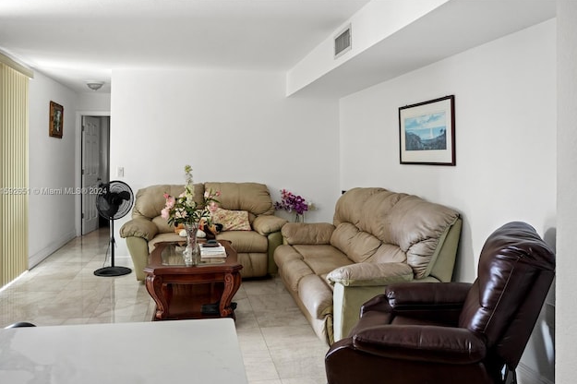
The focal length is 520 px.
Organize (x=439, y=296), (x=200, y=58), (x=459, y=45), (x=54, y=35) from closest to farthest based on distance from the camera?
1. (x=439, y=296)
2. (x=459, y=45)
3. (x=54, y=35)
4. (x=200, y=58)

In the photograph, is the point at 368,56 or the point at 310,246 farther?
the point at 310,246

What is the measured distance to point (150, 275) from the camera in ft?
12.4

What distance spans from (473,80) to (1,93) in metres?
4.19

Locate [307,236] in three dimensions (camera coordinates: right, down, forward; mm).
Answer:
(194, 447, 5187)

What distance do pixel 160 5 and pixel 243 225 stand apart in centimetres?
272

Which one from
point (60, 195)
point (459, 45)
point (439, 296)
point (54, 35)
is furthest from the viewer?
point (60, 195)

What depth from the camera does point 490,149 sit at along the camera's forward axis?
3.24 m

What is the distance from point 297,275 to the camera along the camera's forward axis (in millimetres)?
4023

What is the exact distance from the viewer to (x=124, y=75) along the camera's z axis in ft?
20.0

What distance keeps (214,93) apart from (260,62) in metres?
0.86

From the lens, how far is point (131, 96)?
241 inches

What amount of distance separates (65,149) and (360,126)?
14.3ft

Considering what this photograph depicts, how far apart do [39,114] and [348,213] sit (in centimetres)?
393

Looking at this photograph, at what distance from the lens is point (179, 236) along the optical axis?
211 inches

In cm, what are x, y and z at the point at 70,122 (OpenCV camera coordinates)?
(-329, -105, 784)

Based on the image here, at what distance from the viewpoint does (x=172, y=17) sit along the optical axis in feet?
12.8

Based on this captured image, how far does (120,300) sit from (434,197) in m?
2.85

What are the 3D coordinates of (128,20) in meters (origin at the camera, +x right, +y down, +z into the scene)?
(-1.24, -1.32, 4.02)

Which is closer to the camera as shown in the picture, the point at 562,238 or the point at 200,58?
the point at 562,238

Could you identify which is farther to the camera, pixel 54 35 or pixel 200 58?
pixel 200 58

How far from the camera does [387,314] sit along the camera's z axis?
9.18ft

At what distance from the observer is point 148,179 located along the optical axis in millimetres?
6150
